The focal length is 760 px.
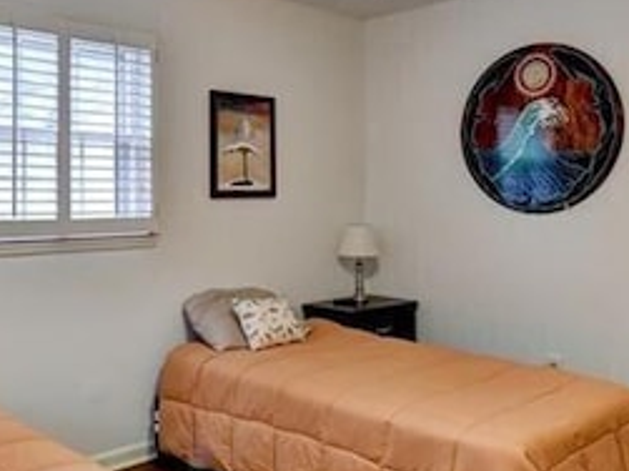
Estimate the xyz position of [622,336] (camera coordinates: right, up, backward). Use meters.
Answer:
(1.51, -0.49, -4.04)

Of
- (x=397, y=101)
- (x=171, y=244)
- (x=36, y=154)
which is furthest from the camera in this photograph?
(x=397, y=101)

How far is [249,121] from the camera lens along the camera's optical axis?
4.29m

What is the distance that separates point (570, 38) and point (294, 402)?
2434 millimetres

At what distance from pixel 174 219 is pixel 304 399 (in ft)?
4.30

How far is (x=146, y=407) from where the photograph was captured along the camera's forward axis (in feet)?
12.5

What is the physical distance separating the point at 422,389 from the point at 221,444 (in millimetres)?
925

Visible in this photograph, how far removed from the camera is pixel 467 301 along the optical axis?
4.65 m

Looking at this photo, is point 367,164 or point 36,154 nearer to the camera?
point 36,154

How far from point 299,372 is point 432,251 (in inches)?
67.6

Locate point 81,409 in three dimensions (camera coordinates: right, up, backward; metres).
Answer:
(-1.10, -0.81, -3.55)

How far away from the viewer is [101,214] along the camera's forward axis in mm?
3557

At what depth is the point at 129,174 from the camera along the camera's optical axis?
366 cm

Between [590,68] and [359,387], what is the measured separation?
211 centimetres

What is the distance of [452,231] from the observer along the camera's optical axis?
469 centimetres

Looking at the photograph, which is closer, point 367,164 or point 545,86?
point 545,86

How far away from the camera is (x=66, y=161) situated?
339 cm

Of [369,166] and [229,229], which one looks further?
[369,166]

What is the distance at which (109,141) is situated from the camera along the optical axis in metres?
3.56

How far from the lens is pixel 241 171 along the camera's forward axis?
427 cm

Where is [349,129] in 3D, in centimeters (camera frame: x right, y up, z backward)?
(21, 71, -500)

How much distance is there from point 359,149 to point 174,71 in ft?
5.24

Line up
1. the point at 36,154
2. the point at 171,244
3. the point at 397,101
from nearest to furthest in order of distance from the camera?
the point at 36,154, the point at 171,244, the point at 397,101
